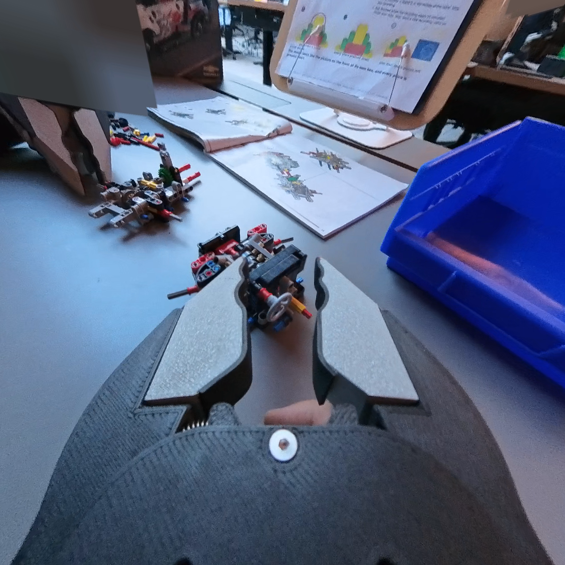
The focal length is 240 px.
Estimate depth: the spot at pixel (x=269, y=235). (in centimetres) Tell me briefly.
The estimated depth of the spot at pixel (x=269, y=235) from the camera is 21.5 centimetres.
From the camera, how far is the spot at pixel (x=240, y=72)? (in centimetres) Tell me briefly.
Looking through the camera, the spot at pixel (x=240, y=72) is about 391.3 centimetres away.
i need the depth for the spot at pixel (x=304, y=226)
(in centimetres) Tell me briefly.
Looking through the camera, the spot at pixel (x=304, y=226) is about 28.9 centimetres away.
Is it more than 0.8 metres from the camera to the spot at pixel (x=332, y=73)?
no
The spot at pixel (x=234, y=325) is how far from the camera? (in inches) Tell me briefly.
Seen from the camera, the spot at pixel (x=234, y=325) lies at a depth of 3.4 inches.
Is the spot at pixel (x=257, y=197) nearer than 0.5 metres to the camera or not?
yes
